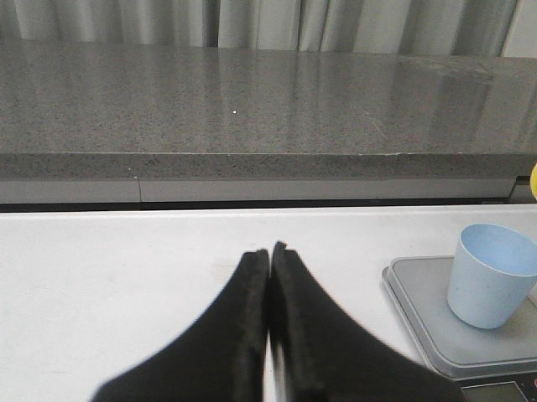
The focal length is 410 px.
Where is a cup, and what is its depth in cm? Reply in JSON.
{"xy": [497, 292], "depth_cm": 37.3}
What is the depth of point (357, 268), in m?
0.526
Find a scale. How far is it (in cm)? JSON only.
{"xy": [491, 362], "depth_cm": 37.5}
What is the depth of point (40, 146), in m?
0.557
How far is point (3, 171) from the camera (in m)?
0.550
